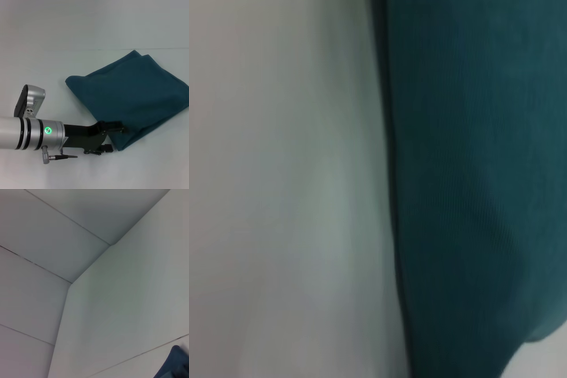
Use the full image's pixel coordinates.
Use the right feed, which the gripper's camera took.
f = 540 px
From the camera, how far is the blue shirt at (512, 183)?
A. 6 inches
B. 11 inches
A. 6 inches
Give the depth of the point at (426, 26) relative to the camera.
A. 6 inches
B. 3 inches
A. 6 inches
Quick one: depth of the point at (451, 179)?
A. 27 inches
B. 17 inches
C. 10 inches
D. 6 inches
D. 6 inches
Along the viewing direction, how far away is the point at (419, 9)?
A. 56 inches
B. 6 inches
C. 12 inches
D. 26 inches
B. 6 inches
